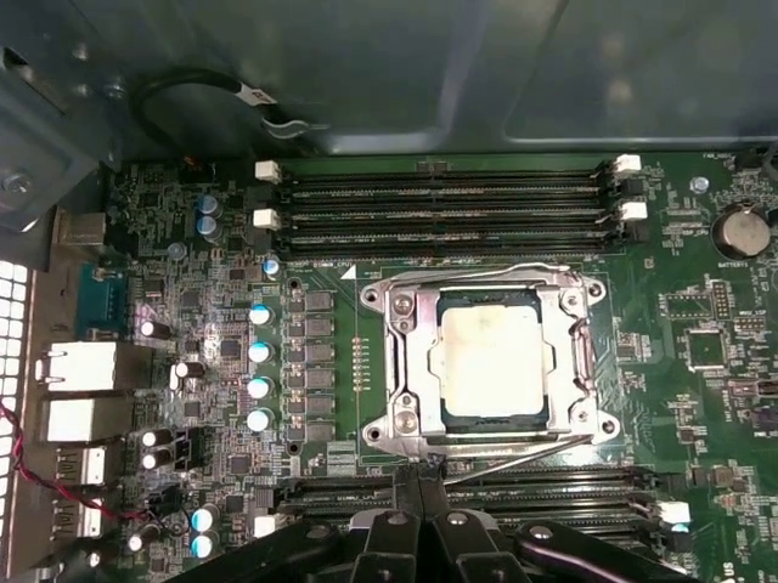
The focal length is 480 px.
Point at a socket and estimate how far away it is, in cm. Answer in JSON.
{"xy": [407, 364], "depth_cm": 19.4}
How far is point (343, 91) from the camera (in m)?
0.174
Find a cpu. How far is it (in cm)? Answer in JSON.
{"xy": [491, 364], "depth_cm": 19.1}
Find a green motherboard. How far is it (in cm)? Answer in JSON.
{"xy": [716, 400], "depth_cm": 19.8}
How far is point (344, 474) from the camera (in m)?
0.191
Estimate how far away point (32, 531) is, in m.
0.160
